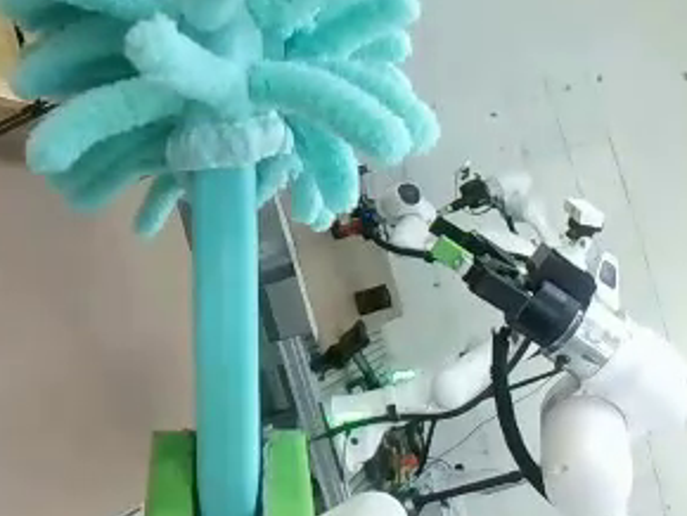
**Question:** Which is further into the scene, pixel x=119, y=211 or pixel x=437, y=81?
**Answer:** pixel x=437, y=81

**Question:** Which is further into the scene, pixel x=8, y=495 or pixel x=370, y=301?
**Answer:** pixel x=370, y=301

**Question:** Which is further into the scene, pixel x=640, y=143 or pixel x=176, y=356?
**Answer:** pixel x=640, y=143

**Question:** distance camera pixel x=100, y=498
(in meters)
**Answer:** 0.95

